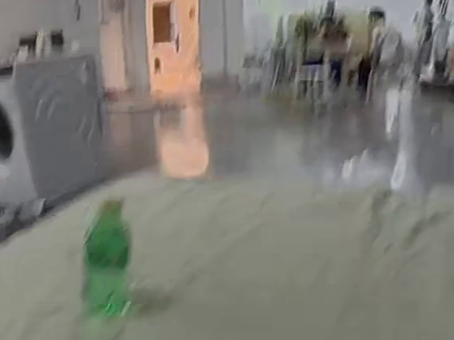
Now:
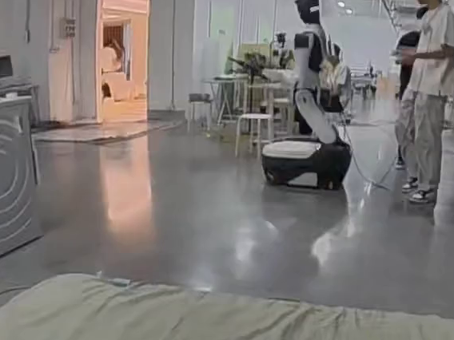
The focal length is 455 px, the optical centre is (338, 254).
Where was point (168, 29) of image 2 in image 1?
[218, 2]
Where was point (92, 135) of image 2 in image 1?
[147, 104]
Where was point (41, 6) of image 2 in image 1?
out of view
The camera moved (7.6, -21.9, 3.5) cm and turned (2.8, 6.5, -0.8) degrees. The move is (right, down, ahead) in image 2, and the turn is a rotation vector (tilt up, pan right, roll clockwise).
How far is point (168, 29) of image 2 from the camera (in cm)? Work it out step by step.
Same point in image 1: (218, 2)
Lens distortion: too large to triangulate
Estimated depth ~ 612.6 cm
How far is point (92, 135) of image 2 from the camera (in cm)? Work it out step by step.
Same point in image 1: (147, 104)
Lens distortion: too large to triangulate
Estimated depth ~ 552.1 cm
